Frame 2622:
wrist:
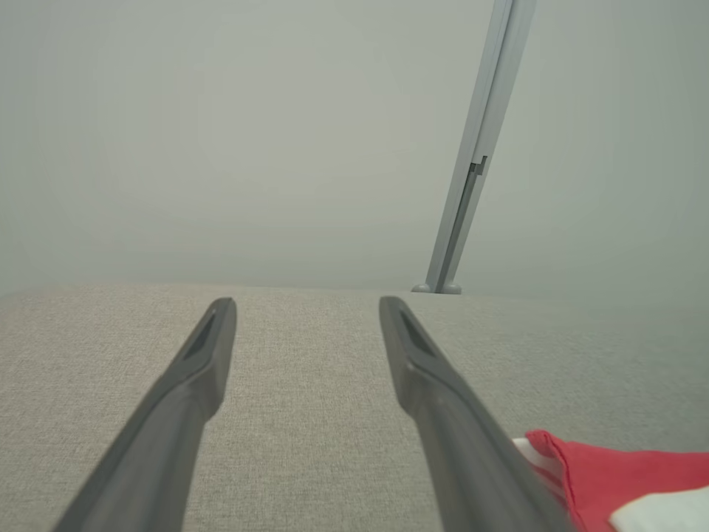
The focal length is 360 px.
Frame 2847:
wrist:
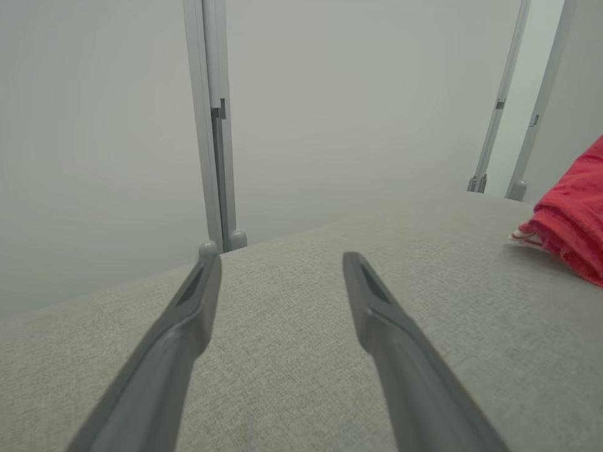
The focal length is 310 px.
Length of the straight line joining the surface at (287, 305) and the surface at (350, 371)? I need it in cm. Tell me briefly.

Best guess: 7.6 centimeters.

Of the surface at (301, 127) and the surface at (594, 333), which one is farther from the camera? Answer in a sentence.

The farther one is the surface at (301, 127).

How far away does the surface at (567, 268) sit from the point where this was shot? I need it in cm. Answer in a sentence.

The surface at (567, 268) sits about 32.5 centimeters away.

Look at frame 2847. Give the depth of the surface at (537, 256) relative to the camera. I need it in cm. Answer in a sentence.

It's 34.5 centimeters away.

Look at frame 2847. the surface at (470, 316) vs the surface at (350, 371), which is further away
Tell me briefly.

The surface at (470, 316), by depth.

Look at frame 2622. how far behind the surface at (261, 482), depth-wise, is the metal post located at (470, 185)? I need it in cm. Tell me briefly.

By about 54.1 centimeters.

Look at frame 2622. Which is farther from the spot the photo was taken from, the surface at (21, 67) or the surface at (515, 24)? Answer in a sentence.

The surface at (515, 24) is further.

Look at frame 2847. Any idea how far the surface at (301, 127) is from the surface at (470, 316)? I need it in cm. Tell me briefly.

Around 53.6 centimeters.

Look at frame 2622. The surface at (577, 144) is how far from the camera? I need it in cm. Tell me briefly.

72.7 centimeters.

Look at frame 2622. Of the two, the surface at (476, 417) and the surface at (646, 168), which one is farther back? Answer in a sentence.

The surface at (646, 168) lies farther out.

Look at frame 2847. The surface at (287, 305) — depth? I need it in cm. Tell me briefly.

24.2 centimeters, roughly.

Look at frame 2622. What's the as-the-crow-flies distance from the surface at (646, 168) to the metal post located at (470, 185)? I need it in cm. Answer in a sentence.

They're about 35.8 centimeters apart.

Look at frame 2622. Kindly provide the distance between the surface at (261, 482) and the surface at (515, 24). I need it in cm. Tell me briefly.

Around 75.0 centimeters.

